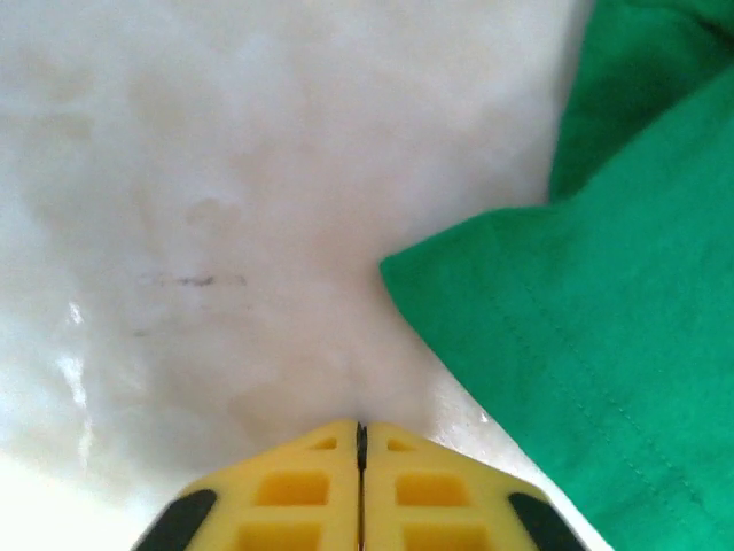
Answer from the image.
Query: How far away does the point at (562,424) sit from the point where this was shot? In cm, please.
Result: 9.7 centimeters
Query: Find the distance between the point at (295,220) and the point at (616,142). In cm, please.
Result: 6.2 centimeters
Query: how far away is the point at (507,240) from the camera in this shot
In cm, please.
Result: 8.8 centimeters
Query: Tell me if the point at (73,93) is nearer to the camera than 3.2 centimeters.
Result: no
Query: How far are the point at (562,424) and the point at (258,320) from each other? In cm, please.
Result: 6.9 centimeters
